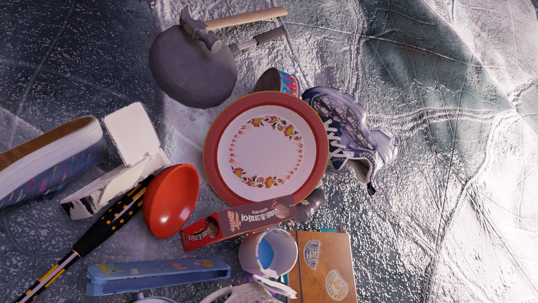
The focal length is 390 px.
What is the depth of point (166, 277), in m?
0.54
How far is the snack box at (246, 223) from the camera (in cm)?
61.4
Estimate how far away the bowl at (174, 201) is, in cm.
60.5
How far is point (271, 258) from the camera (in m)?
0.58
